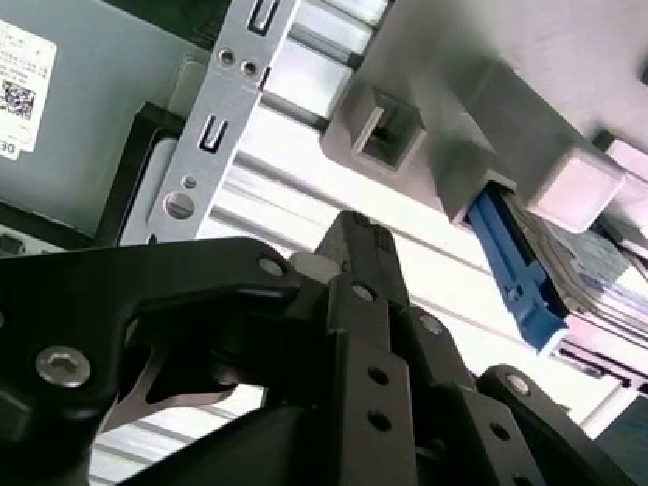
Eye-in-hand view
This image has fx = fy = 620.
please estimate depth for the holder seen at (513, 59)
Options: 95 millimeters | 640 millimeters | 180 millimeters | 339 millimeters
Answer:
339 millimeters
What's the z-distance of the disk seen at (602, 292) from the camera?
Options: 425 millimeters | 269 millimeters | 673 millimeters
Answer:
269 millimeters
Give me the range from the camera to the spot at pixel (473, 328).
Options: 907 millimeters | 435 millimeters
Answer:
435 millimeters
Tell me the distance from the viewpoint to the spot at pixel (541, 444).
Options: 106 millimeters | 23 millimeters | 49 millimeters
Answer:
106 millimeters
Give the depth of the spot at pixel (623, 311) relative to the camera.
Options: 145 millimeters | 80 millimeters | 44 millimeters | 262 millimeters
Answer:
262 millimeters
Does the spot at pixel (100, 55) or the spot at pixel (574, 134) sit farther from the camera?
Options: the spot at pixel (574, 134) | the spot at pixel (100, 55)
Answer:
the spot at pixel (574, 134)
